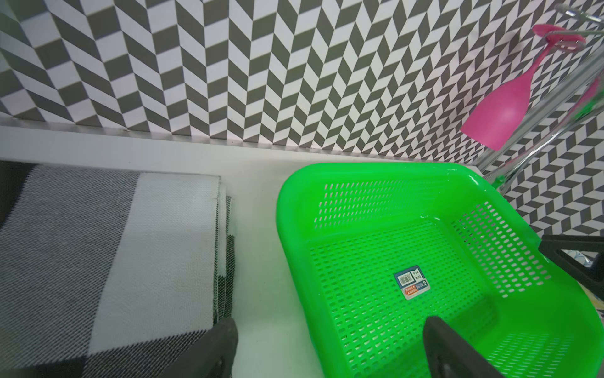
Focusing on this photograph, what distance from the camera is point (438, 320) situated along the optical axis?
8.5 centimetres

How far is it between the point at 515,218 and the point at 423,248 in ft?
0.457

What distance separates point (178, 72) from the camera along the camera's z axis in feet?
0.890

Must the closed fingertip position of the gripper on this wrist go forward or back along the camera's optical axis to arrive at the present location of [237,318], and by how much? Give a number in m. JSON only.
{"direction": "forward", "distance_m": 0.110}

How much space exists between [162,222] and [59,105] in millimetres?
204

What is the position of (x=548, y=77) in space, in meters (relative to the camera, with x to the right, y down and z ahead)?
(0.558, -0.259, 0.494)

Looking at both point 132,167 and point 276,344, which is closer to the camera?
point 276,344

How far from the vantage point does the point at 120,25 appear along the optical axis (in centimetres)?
22.5

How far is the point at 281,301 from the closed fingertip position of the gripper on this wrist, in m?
0.147

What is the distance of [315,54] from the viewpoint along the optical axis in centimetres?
30.3

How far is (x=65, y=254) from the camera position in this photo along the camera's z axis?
177 mm

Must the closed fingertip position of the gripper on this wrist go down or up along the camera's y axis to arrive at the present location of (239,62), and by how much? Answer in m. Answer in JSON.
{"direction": "up", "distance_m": 0.217}

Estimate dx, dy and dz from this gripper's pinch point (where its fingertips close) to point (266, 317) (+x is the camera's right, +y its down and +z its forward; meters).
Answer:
(-0.044, 0.066, 0.118)

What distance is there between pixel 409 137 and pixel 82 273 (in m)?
0.567

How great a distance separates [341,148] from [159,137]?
32.8 centimetres

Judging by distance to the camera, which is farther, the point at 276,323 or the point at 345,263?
the point at 345,263

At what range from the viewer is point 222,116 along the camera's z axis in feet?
1.088

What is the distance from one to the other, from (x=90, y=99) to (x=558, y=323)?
0.655m

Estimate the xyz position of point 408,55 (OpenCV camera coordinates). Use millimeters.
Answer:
(159, -211, 343)

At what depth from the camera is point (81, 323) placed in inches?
6.13

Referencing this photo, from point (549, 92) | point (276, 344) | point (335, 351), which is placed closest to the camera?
point (335, 351)

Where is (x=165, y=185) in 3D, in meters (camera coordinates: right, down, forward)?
(-0.167, -0.010, 0.243)

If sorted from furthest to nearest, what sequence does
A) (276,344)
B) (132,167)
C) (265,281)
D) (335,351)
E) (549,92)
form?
(549,92) → (132,167) → (265,281) → (276,344) → (335,351)

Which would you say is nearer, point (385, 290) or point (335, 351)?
point (335, 351)

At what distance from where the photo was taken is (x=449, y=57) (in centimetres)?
36.3

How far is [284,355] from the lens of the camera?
201 mm

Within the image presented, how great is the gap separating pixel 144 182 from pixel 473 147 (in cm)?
78.2
